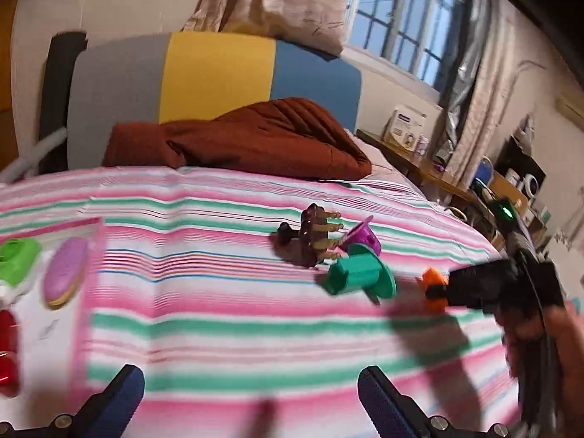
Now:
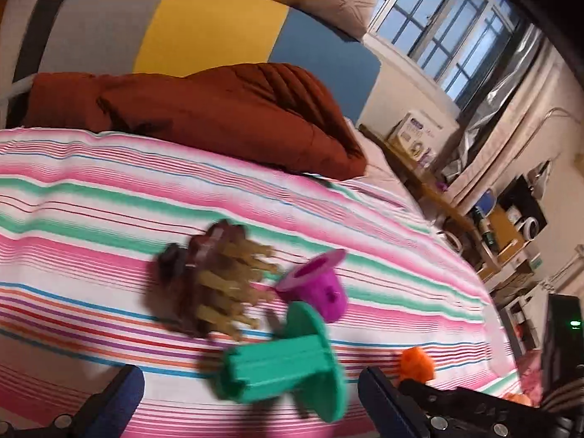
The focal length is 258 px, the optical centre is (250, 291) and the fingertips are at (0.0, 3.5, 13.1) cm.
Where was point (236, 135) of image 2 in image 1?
[282, 160]
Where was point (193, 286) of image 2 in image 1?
[312, 232]
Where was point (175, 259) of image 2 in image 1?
[287, 230]
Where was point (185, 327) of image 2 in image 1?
[305, 261]
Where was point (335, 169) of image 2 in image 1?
[351, 173]
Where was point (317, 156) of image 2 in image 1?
[337, 166]
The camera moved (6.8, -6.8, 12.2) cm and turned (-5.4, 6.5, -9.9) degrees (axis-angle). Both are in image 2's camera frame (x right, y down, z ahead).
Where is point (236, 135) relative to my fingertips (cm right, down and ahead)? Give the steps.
In image 1: (282, 160)
Lens distortion: too large to triangulate
Estimated depth ≈ 25.6 cm
Right of the camera ≈ -1.6 cm
Down from the camera ≈ -17.9 cm
From the fingertips = (right, down, depth) − fingertips = (-1.6, -17.9, 25.6) − (0.0, 3.5, 13.1) = (-1.6, -21.4, 12.5) cm
Between the fingers? no
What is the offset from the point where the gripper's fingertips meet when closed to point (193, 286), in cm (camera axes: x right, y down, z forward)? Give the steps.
In image 1: (312, 232)
Lens distortion: small
Corrected for the turn = (312, 232) rotated by (5.4, -6.5, 9.9) degrees = (294, 217)
Shift in x = 294 − 193 = 101 px
Pixels from centre = 294 − 250 = 44 px
Depth = (focal length × move right − pixels from centre × move ahead) ÷ shift = (258 × 6.8 − 44 × 12.2) ÷ 101 = (1754.4 − 536.8) ÷ 101 = 1217.6 ÷ 101 = 12.1 cm
Right of the camera = (x − centre x) × depth ÷ focal length = (193 − 250) × 12.1 ÷ 258 = -2.7 cm
Down from the camera = (y − centre y) × depth ÷ focal length = (286 − 291) × 12.1 ÷ 258 = -0.2 cm
From the fingertips = (right, down, depth) − fingertips = (-2.7, -0.2, 12.1) − (0.0, 3.5, 13.1) = (-2.7, -3.7, -1.0) cm
Between the fingers? no
